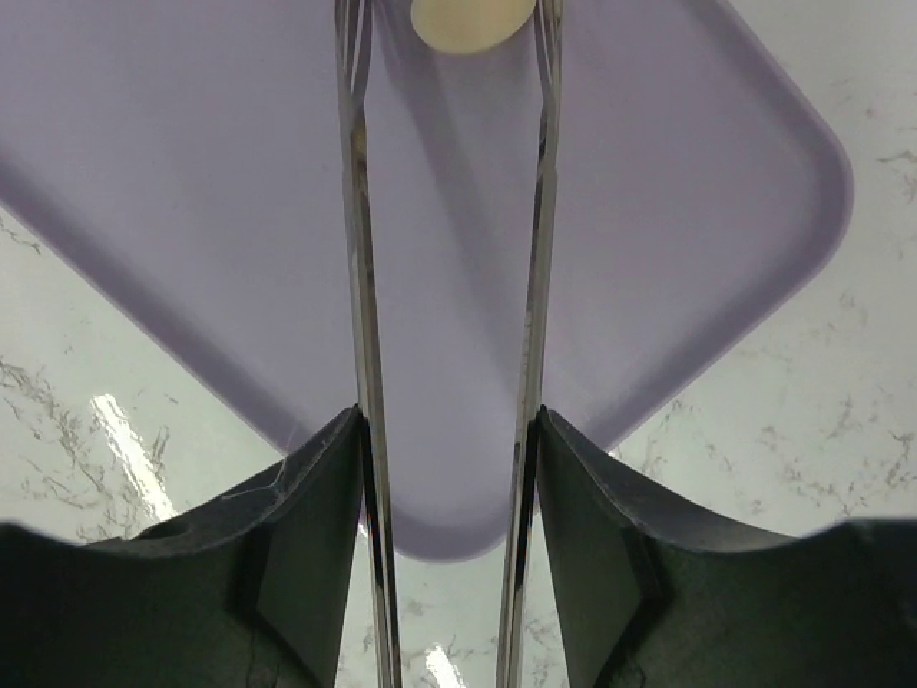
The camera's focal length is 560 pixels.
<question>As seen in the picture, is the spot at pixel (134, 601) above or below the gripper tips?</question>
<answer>In the picture, the spot at pixel (134, 601) is below the gripper tips.</answer>
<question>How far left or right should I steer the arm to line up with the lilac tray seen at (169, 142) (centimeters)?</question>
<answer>Close to 10.1 cm to the left.</answer>
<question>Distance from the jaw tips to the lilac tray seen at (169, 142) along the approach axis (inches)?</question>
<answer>About 4.2 in, forward only.</answer>
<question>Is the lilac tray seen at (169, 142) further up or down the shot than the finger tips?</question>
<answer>In the shot, the lilac tray seen at (169, 142) appears further up.</answer>
